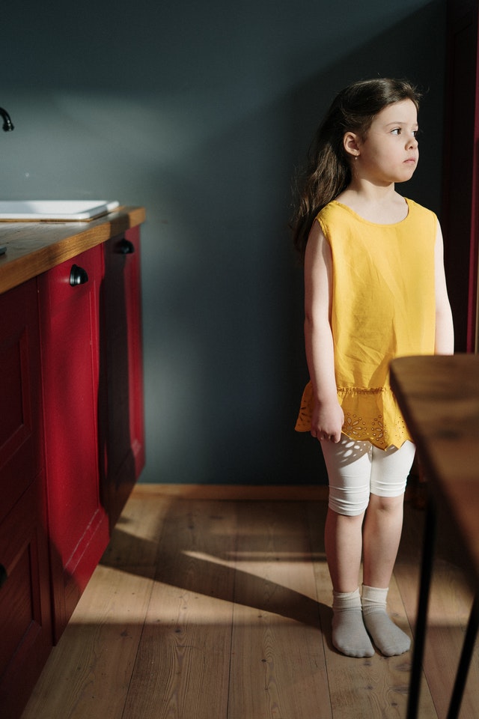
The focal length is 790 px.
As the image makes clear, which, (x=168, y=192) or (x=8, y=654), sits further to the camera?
(x=168, y=192)

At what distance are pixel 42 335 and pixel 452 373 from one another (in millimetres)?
787

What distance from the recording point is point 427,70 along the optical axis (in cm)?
209

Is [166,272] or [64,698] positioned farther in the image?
[166,272]

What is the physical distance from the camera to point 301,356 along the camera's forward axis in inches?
88.7

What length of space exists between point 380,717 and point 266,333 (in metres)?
1.13

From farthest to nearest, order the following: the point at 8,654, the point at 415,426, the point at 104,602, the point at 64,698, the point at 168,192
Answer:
the point at 168,192 → the point at 104,602 → the point at 64,698 → the point at 8,654 → the point at 415,426

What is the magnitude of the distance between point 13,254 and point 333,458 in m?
0.77

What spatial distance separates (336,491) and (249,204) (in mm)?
912

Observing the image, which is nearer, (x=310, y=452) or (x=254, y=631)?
(x=254, y=631)

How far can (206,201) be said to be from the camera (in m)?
2.20

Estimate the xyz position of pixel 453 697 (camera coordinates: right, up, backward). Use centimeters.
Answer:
(29, -46, -108)

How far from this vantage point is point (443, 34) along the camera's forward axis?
81.4 inches

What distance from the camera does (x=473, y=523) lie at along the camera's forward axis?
1.46 feet

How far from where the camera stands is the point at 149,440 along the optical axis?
7.70ft

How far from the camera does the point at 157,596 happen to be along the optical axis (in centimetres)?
181

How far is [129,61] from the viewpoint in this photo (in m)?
2.12

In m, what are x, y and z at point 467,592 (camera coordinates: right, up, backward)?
(0.53, -0.54, -1.82)

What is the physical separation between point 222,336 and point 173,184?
1.47 feet

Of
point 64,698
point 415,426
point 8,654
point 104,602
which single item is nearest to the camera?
point 415,426

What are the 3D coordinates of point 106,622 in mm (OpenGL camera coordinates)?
(-287, -567, -1706)

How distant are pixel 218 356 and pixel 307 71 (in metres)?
0.82

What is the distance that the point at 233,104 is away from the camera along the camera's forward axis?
213cm
